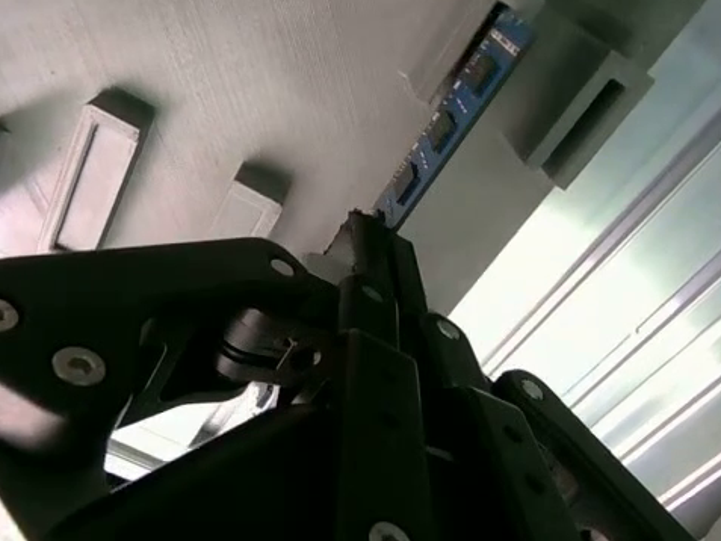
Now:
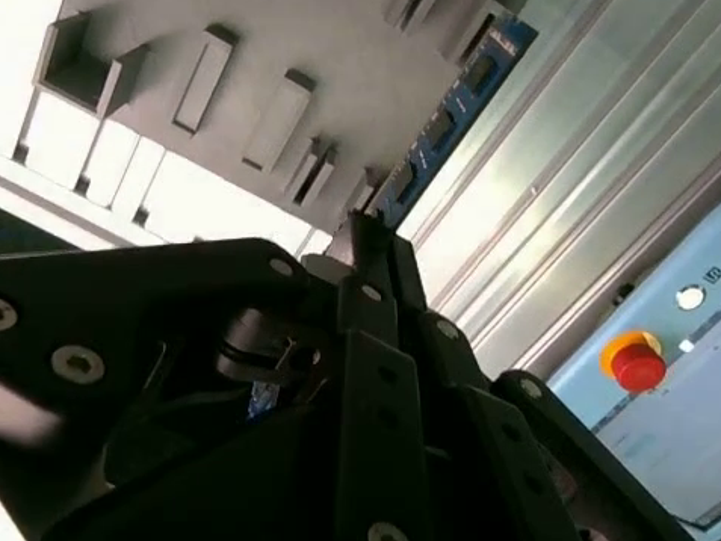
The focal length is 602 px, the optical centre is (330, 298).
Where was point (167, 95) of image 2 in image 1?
[38, 203]
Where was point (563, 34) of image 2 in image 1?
[715, 102]
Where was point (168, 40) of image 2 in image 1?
[33, 115]
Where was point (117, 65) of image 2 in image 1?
out of view
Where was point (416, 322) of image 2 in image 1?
on the gripper
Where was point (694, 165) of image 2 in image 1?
out of view
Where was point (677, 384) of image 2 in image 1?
out of view
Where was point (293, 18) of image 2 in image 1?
[249, 78]
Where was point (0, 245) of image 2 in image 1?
out of view
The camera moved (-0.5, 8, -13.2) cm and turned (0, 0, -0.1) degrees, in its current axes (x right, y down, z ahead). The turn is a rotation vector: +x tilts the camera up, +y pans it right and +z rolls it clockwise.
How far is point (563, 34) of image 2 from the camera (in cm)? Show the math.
Match in image 1: (715, 102)
Lens distortion: small
Corrected for the turn = (715, 102) rotated by (0, 0, 0.1) degrees = (715, 103)
Parallax in x = 715 − 563 = 152 px
Pixels from centre = 715 − 330 = 385 px
Depth = (focal length × move right − pixels from centre × move ahead) / parallax = (602 × (-0.5) − 385 × (-13.2)) / 152 = (-301 − (-5082)) / 152 = 4781 / 152 = 31.5 cm
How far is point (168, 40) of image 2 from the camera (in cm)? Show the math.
Match in image 1: (33, 115)
Lens distortion: small
Corrected for the turn = (33, 115) rotated by (0, 0, 0.1) degrees = (33, 114)
Parallax in x = 33 − 168 = -135 px
Pixels from centre = 33 − 330 = -297 px
Depth = (focal length × move right − pixels from centre × move ahead) / parallax = (602 × (-0.5) − (-297) × (-13.2)) / (-135) = (-301 − 3920.4) / (-135) = -4221.4 / (-135) = 31.3 cm
